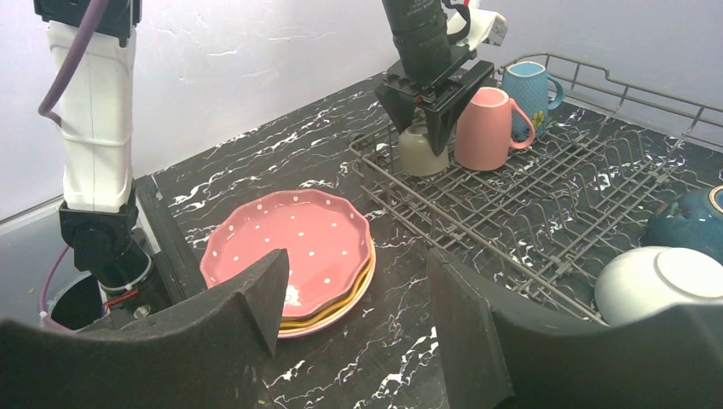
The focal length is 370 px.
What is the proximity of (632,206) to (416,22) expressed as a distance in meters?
0.367

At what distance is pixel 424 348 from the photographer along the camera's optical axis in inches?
15.18

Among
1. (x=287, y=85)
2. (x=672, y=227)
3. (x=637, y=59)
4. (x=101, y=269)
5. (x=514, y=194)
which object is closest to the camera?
(x=672, y=227)

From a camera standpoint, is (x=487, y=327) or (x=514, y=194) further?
(x=514, y=194)

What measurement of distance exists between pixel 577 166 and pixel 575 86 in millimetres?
209

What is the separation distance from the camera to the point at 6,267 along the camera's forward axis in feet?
1.821

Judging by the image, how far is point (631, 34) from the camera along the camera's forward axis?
1.902ft

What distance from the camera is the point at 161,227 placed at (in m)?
0.585

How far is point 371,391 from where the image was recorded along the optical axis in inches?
14.20

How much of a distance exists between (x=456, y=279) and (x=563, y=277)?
38.7cm

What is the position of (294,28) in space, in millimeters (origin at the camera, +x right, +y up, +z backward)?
(-145, 387, -791)

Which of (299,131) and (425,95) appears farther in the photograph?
(299,131)

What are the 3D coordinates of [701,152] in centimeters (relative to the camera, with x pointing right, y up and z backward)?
(51.4, 8.4, -55.4)

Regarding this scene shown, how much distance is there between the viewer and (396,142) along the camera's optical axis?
668 millimetres

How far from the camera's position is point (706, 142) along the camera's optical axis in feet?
1.837

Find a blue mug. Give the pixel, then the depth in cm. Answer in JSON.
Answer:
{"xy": [528, 89], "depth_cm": 55.6}

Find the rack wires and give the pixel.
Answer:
(512, 204)

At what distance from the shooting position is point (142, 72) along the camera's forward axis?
667 mm

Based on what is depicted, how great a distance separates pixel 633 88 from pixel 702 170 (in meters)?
0.169

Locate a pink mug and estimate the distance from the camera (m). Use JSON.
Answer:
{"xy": [484, 128], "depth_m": 0.520}
